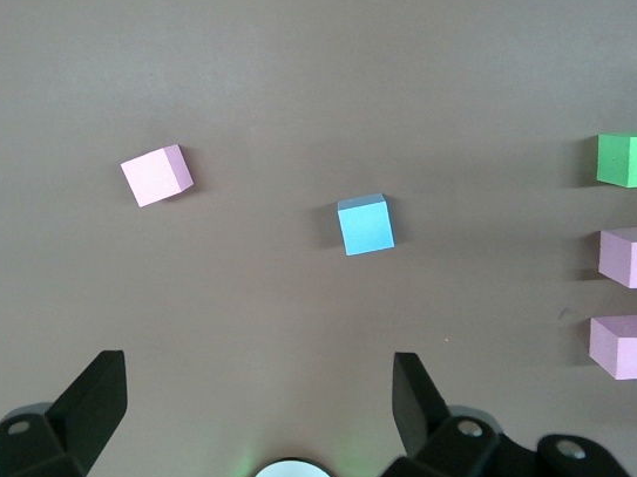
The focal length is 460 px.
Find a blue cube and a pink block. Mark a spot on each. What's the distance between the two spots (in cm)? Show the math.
Blue cube: pixel (363, 215), depth ≈ 56.2 cm
Pink block: pixel (157, 174), depth ≈ 57.1 cm
Offset across the image ≈ 26.1 cm
Depth offset = 57.1 - 56.2 = 0.9 cm
Total distance = sqrt(offset across the image^2 + depth offset^2) = sqrt(26.1^2 + 0.9^2) = 26.1 cm
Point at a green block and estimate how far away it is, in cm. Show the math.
Pixel: (629, 155)
Opposite edges: (628, 133), (628, 186)
Span in pixels = 186 - 133 = 53 px
True span ≈ 6.3 cm
Distance = focal length * true span / span in pixels = 460 * 6.3 / 53 = 54.7 cm
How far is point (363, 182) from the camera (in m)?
0.616
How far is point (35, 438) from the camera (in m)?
0.101
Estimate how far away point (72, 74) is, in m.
0.616
